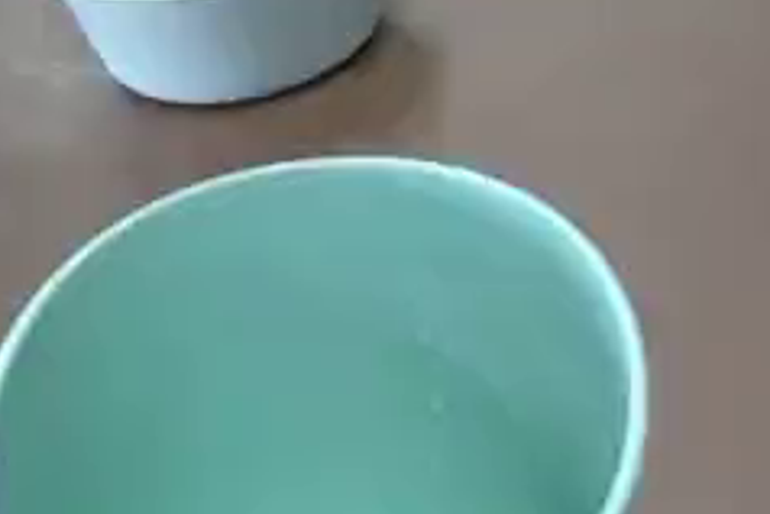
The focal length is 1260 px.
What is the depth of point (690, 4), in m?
0.425
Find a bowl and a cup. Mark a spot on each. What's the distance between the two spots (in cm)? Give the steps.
Bowl: at (247, 40), depth ≈ 38.7 cm
Cup: at (305, 438), depth ≈ 16.4 cm
Offset in the image plane ≈ 8.9 cm
Depth offset = 38.7 − 16.4 = 22.3 cm
Total distance = √(offset in the image plane² + depth offset²) = √(8.9² + 22.3²) = 24.0 cm
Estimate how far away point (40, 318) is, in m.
0.132
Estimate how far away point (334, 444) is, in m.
0.165
